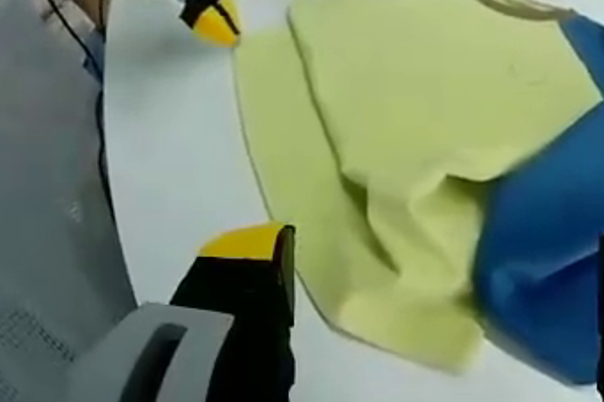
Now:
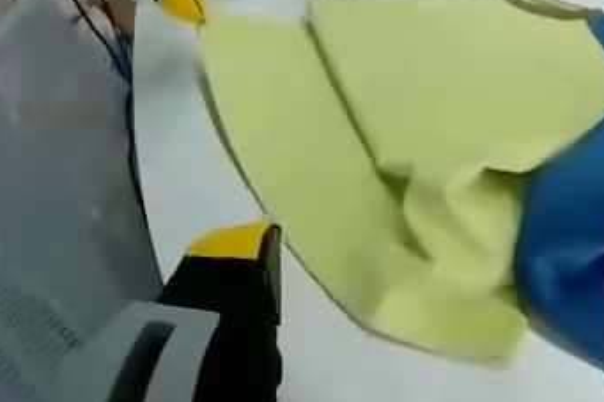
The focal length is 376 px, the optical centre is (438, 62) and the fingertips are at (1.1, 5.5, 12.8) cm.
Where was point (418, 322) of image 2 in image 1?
[380, 328]
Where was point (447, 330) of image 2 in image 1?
[408, 335]
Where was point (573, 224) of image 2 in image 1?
[535, 234]
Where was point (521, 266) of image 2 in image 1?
[480, 277]
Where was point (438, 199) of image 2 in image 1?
[400, 207]
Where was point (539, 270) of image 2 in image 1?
[497, 281]
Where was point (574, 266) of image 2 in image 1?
[534, 278]
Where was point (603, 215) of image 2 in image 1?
[567, 224]
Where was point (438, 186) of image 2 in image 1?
[400, 194]
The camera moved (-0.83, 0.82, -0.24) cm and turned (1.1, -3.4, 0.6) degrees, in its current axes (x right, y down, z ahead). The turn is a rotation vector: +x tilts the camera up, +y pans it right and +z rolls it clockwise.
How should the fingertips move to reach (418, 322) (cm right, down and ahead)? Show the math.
Same point in image 1: (380, 328)
Lens distortion: too large to triangulate
Estimated depth ≈ 14.6 cm
Right of the camera ≈ -0.9 cm
Down from the camera ≈ 12.2 cm
Offset = (right, down, depth) - fingertips = (-0.9, 12.2, 14.6) - (1.1, 5.5, 12.8) = (-2.0, 6.7, 1.8) cm
Would the fingertips close on that exact spot? no
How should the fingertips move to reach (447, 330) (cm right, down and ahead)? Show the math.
Same point in image 1: (408, 335)
Lens distortion: too large to triangulate
Estimated depth ≈ 14.4 cm
Right of the camera ≈ 0.4 cm
Down from the camera ≈ 12.6 cm
Offset = (right, down, depth) - fingertips = (0.4, 12.6, 14.4) - (1.1, 5.5, 12.8) = (-0.7, 7.1, 1.6) cm
Would the fingertips close on that exact spot? no
